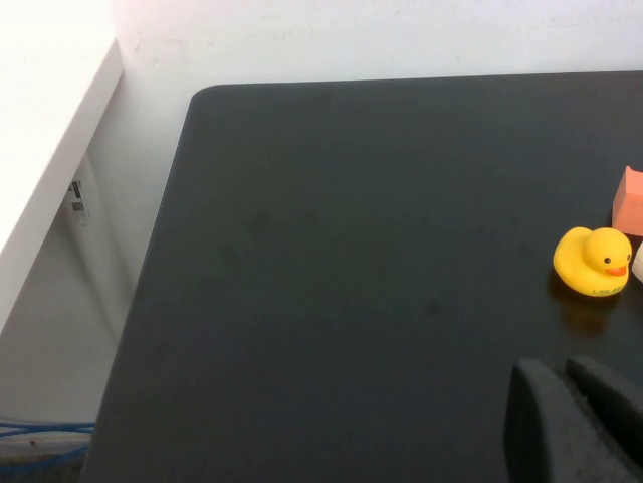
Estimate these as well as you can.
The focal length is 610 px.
Query: For this image, determine the depth of the spot at pixel x=41, y=124. Report lengths in inches.
Result: 21.5
Query: Is the camera closer to the spot at pixel x=286, y=277 than to the spot at pixel x=21, y=376? (Y/N)
Result: Y
Query: what is distance between the spot at pixel x=286, y=277 and the spot at pixel x=41, y=124
Report lengths in inches.
Result: 10.8
